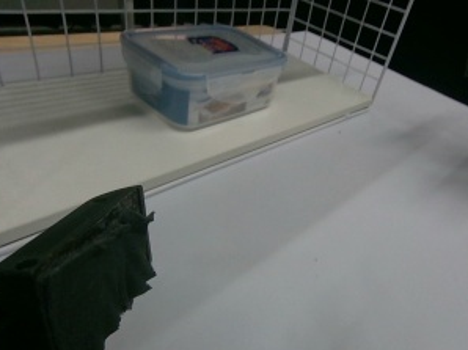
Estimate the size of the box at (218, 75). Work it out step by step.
Actual size ≈ 12.5 cm
Edges: (131, 82), (279, 71)
Size in the image = √((279 - 131)² + (82 - 71)²) = 148 px
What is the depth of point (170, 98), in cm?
25.4
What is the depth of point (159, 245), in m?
0.199
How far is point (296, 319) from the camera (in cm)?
18.2
